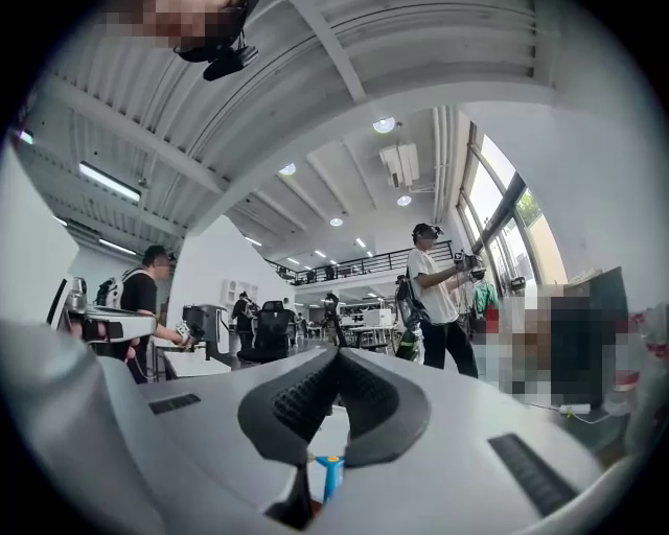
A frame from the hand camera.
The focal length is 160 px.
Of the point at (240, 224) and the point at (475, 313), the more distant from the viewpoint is the point at (240, 224).
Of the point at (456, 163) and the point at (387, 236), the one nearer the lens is the point at (456, 163).
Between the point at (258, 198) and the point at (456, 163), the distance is 7.5 m.
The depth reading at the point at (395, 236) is 6.8 m.
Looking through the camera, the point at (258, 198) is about 6.2 m away.
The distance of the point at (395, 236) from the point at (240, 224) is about 7.9 m.
